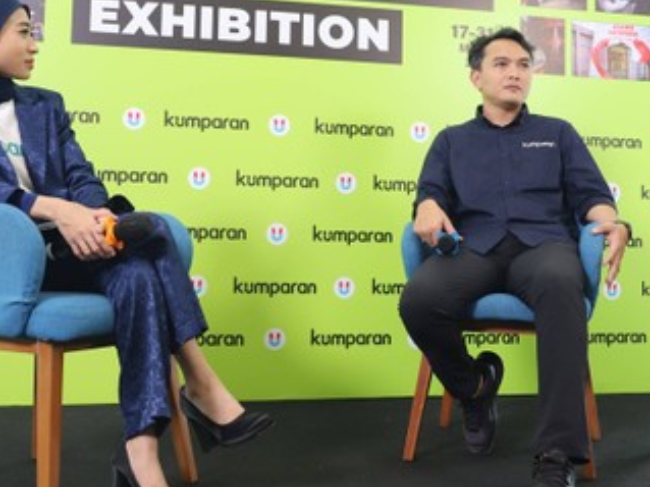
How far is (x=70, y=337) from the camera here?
1.77m

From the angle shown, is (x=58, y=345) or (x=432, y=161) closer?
(x=58, y=345)

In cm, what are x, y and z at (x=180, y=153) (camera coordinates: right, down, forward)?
(-54, -34, 311)

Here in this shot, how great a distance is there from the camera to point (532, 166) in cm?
249

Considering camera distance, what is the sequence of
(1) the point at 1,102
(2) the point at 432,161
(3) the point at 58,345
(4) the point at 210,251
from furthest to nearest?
1. (4) the point at 210,251
2. (2) the point at 432,161
3. (1) the point at 1,102
4. (3) the point at 58,345

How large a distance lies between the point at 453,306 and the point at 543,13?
1.69m

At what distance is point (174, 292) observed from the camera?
195 cm

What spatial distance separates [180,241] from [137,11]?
131cm

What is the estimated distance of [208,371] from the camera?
80.6 inches

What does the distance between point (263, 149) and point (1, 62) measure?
1243 mm

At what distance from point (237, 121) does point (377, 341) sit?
101 centimetres

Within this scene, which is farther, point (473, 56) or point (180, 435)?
point (473, 56)

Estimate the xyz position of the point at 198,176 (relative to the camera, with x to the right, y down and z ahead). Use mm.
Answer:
(-475, -256, 3124)

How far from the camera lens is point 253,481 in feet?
7.08

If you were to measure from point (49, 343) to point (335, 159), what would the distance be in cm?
166

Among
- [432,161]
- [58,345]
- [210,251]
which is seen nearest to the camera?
[58,345]

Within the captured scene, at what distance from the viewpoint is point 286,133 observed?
3.19m

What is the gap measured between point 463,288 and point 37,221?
3.66 ft

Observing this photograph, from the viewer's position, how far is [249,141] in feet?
10.4

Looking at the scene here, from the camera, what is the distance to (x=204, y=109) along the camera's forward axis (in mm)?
3127

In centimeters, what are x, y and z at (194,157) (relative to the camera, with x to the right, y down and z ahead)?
(-49, -32, 312)

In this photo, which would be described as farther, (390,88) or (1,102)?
(390,88)

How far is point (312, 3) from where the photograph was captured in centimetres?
321
